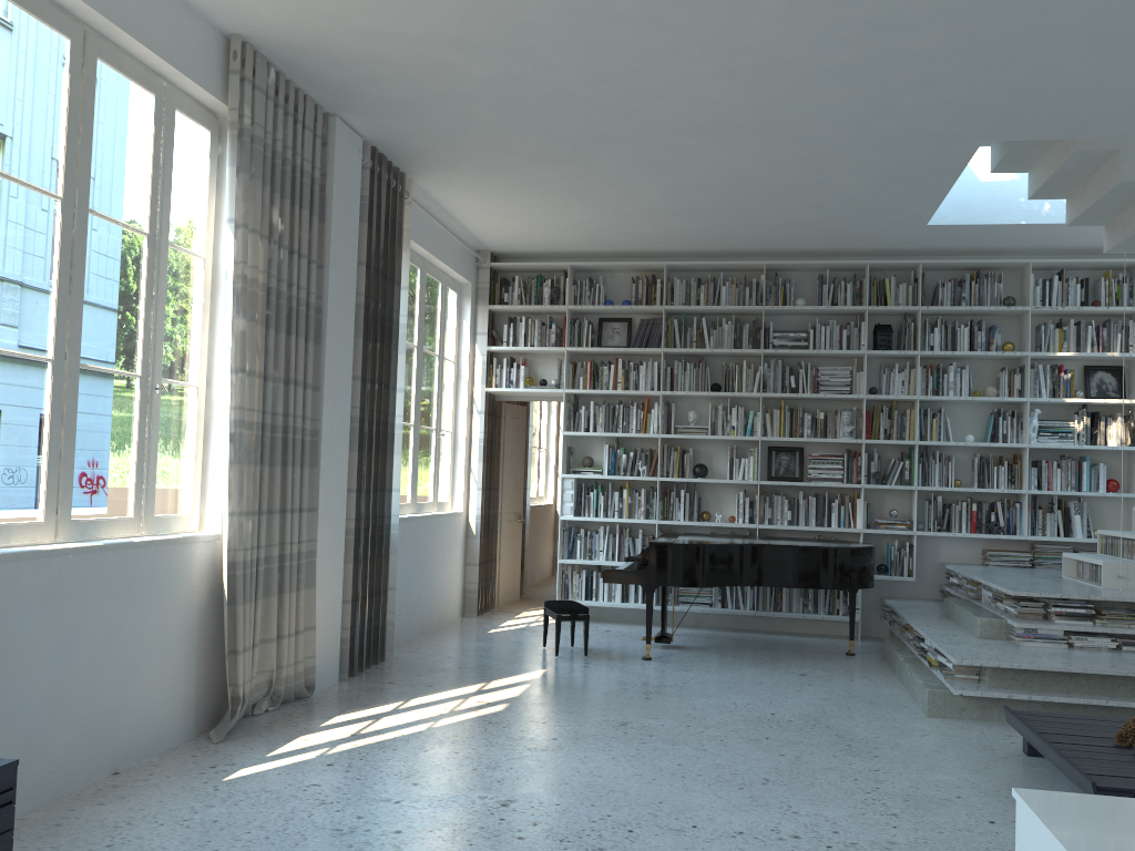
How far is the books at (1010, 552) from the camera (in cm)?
801.1
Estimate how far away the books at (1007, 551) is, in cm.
801.0
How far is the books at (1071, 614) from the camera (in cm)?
599.9
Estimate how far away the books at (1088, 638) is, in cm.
587.4
